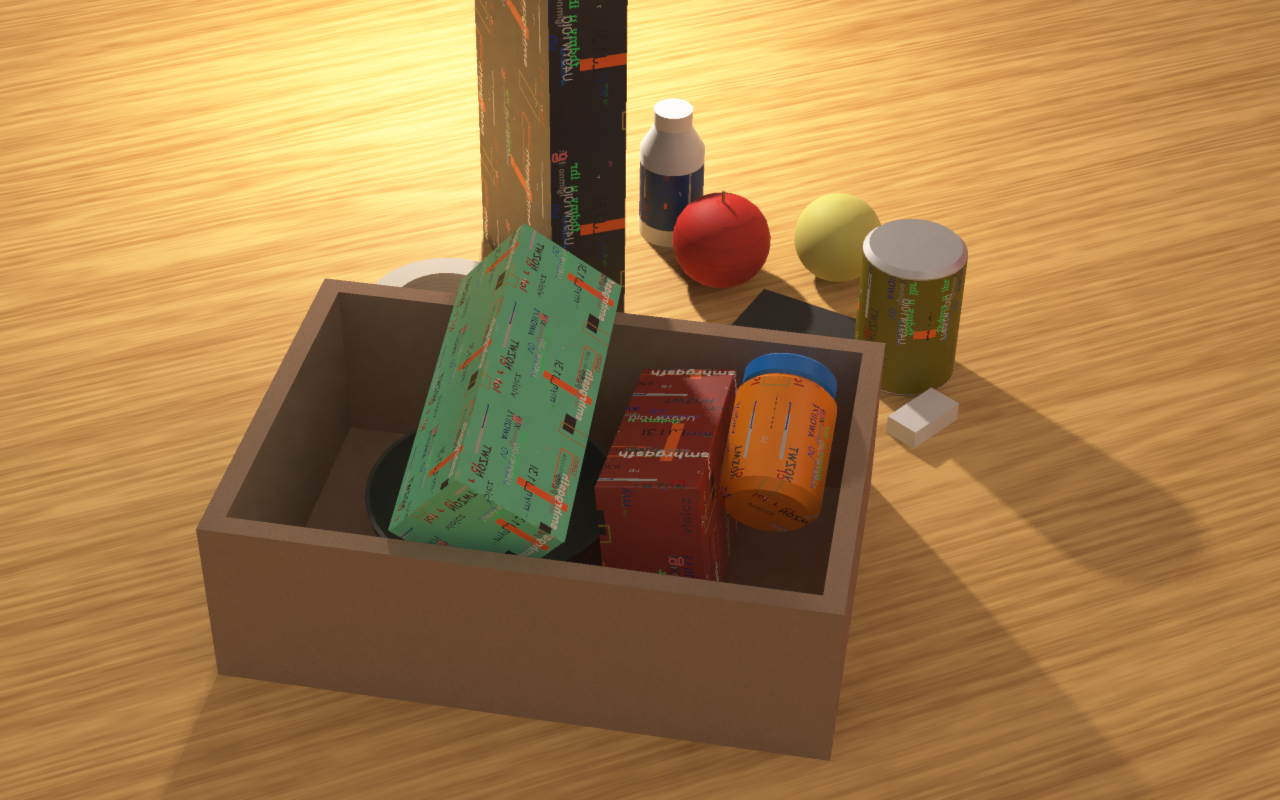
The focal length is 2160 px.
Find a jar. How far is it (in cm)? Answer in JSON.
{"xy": [779, 443], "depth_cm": 131.5}
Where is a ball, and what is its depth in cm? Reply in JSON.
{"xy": [834, 236], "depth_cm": 162.9}
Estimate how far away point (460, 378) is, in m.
1.293
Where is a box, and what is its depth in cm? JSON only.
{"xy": [510, 403], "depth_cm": 126.6}
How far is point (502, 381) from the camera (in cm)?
127.1
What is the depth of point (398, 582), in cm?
125.8
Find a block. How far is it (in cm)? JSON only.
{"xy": [922, 418], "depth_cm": 152.0}
